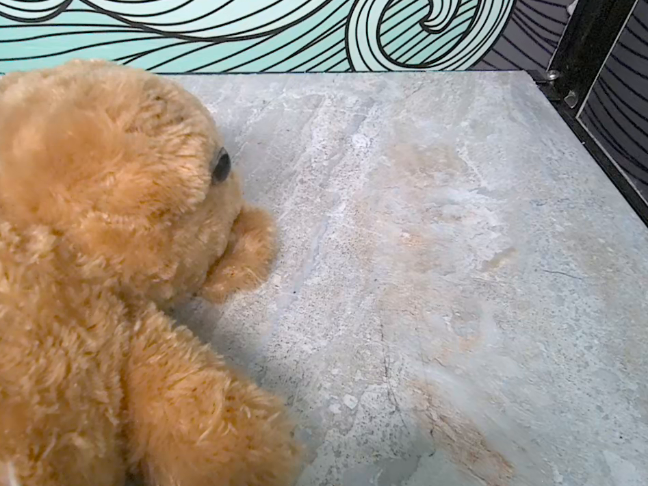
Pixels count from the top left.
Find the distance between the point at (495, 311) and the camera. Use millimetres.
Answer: 244 mm
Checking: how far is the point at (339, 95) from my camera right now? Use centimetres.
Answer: 38.5 cm
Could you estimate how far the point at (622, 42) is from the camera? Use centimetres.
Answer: 42.9 cm
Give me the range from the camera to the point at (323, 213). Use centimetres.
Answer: 28.5 cm
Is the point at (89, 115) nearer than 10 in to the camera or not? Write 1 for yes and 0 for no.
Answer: 1
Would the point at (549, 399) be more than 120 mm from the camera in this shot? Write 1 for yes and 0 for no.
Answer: 1
